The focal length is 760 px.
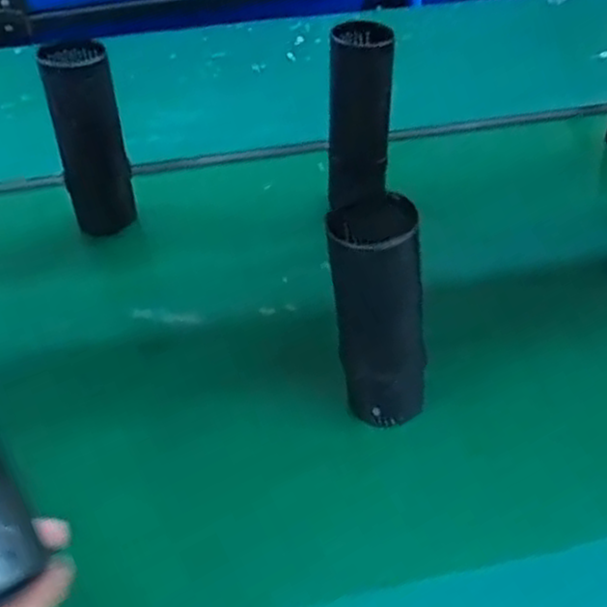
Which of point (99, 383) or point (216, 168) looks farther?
point (216, 168)

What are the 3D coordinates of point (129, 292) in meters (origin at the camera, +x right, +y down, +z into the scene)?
(-0.163, -0.010, 0.749)

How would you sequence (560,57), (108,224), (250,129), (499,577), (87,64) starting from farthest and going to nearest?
(560,57)
(250,129)
(108,224)
(87,64)
(499,577)

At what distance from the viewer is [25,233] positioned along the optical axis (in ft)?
2.44

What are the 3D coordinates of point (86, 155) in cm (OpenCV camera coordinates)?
(-18.7, -12.8, 68.8)

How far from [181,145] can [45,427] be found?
1.178ft

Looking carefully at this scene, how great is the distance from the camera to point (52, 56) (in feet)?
2.08

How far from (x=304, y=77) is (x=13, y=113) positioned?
33.7cm

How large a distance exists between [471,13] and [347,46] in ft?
1.62

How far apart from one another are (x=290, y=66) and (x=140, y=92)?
0.18 metres

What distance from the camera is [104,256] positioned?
2.447 ft

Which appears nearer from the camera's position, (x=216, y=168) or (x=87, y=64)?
(x=87, y=64)

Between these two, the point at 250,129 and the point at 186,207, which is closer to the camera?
the point at 186,207

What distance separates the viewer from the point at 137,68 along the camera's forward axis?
3.144ft

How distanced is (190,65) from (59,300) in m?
0.37

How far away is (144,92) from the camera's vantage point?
0.92 m

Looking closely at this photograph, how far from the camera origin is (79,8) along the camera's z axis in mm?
1094

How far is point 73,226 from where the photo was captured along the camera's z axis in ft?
2.42

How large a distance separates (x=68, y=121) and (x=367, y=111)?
0.821ft

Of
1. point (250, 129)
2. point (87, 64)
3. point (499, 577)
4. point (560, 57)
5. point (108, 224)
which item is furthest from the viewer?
point (560, 57)

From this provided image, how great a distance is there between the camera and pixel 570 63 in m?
0.95

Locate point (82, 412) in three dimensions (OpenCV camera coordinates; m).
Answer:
(-0.174, 0.087, 0.630)

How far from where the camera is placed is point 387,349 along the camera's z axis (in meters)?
0.48
